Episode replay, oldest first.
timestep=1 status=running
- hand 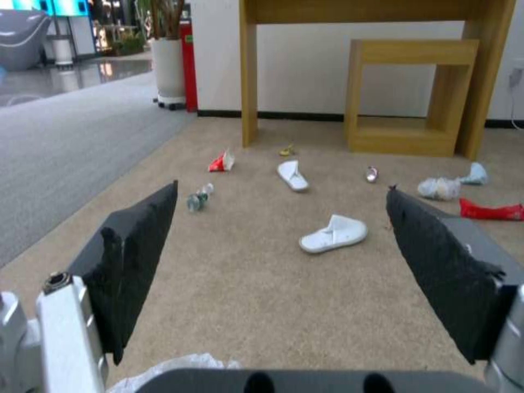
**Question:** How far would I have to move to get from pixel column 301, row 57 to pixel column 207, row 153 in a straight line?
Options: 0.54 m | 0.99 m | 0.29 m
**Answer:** 0.99 m

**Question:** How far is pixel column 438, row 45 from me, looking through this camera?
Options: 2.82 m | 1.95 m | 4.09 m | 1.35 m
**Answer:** 1.35 m

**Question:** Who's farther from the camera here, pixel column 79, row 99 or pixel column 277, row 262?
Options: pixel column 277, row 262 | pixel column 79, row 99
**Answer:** pixel column 79, row 99

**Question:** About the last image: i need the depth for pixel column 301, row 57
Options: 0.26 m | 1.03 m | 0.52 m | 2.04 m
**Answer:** 2.04 m

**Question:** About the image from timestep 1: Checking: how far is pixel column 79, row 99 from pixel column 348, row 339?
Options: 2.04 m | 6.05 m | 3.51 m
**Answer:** 3.51 m

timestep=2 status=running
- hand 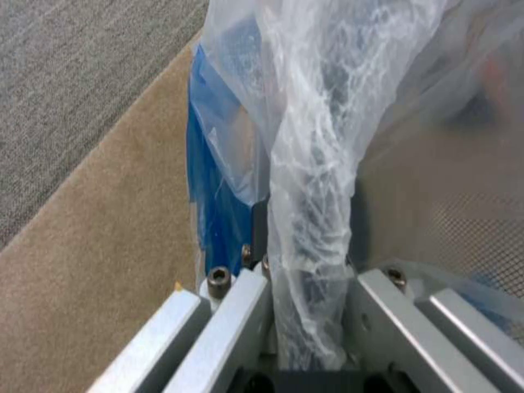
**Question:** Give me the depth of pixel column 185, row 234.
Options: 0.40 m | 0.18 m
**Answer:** 0.40 m

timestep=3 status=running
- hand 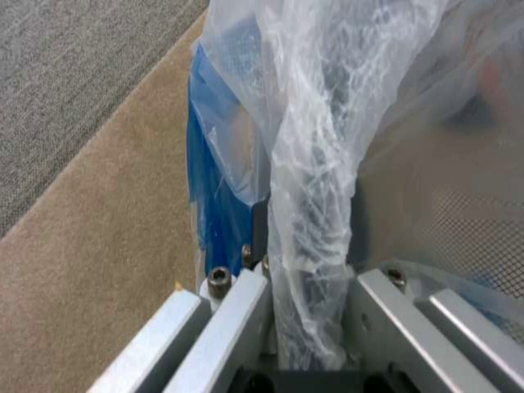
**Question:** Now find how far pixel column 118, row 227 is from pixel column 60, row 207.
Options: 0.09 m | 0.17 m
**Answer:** 0.09 m

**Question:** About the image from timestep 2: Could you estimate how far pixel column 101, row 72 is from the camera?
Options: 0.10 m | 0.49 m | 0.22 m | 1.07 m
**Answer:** 0.49 m

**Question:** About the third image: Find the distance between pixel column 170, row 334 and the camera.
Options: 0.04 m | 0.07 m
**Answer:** 0.07 m

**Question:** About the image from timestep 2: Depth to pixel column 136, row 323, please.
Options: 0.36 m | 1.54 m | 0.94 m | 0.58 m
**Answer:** 0.36 m

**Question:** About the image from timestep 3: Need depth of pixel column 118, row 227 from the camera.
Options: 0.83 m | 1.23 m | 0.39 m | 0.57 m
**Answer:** 0.39 m

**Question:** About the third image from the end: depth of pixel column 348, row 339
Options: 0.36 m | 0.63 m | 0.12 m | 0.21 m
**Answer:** 0.63 m

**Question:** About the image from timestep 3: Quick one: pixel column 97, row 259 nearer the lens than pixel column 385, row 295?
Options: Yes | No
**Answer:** No

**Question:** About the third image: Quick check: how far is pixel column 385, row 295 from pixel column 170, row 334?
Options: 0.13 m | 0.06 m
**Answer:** 0.06 m

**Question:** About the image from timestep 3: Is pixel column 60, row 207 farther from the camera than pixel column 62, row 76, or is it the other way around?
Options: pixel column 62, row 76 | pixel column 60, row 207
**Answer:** pixel column 62, row 76

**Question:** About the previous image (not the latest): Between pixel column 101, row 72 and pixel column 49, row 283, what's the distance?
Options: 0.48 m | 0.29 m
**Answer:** 0.29 m

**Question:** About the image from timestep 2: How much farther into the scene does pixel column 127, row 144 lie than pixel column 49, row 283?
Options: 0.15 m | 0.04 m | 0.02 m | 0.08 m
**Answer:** 0.08 m

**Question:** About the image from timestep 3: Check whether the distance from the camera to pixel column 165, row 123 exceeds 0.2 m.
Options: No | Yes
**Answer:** Yes

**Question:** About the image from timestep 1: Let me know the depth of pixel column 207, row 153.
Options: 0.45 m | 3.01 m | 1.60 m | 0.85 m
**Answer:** 1.60 m

